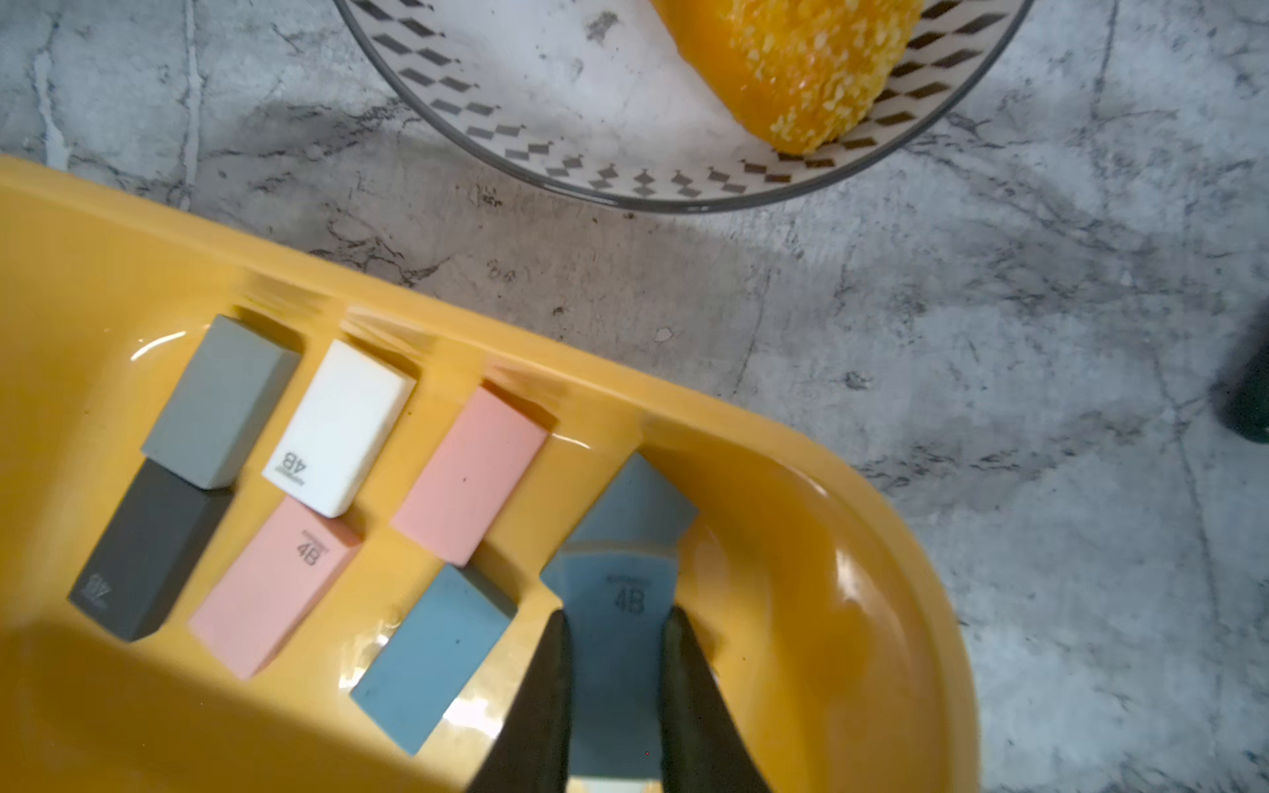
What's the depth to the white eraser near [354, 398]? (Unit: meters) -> about 0.133 m
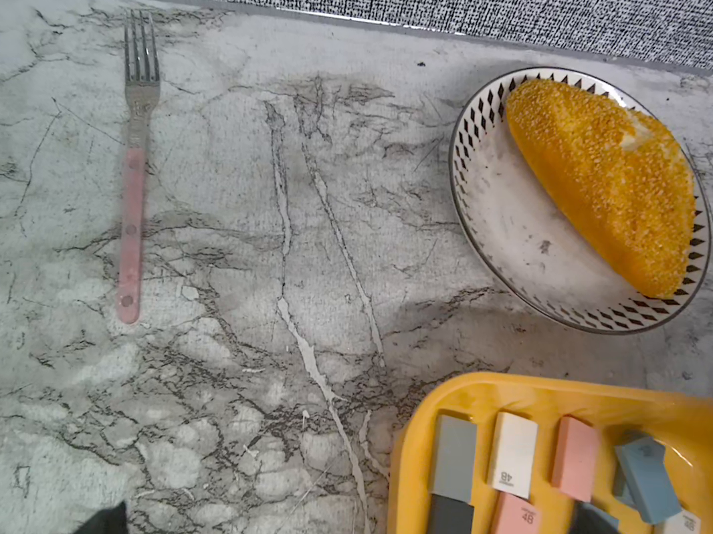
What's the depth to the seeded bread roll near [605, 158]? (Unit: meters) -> about 0.288 m
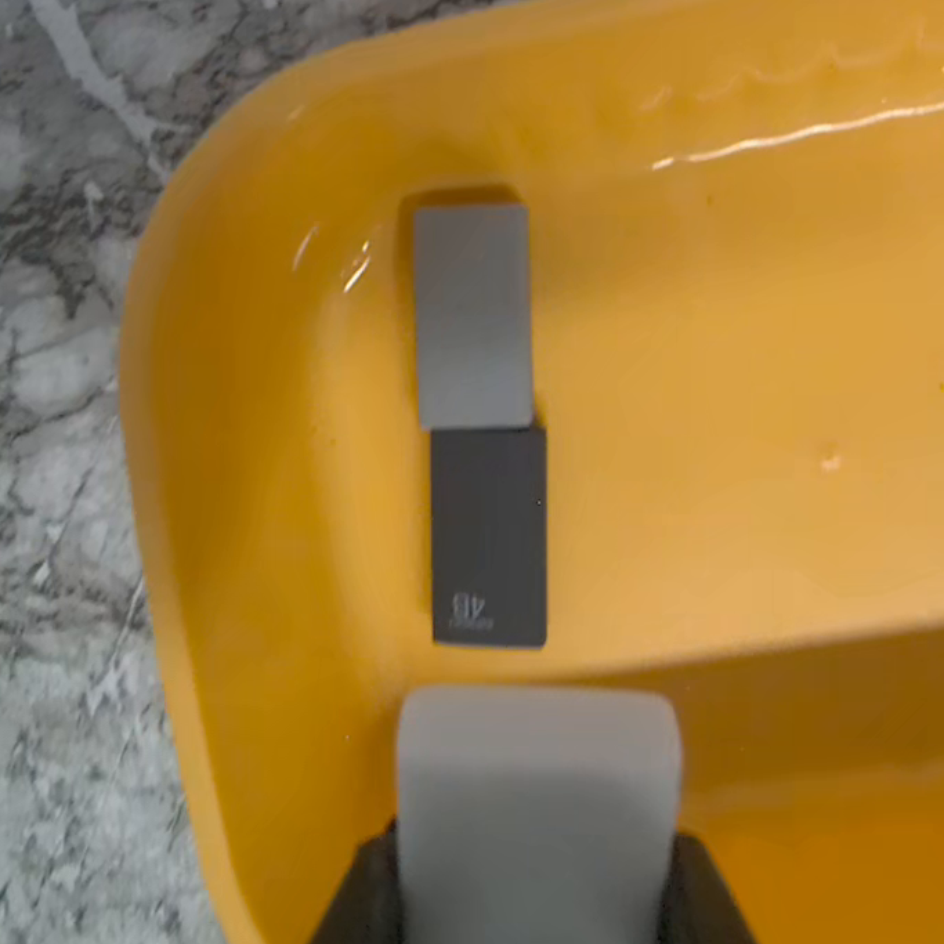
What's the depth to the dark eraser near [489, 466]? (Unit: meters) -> about 0.195 m
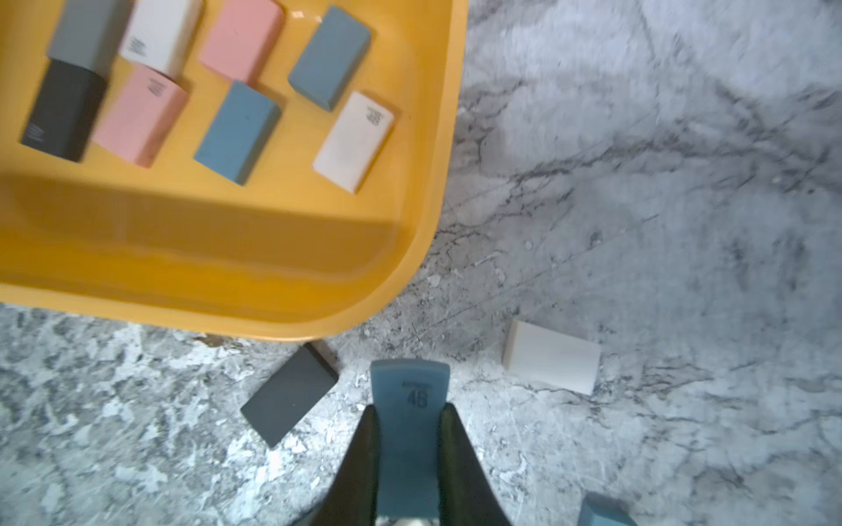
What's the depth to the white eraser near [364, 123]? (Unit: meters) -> about 0.154 m
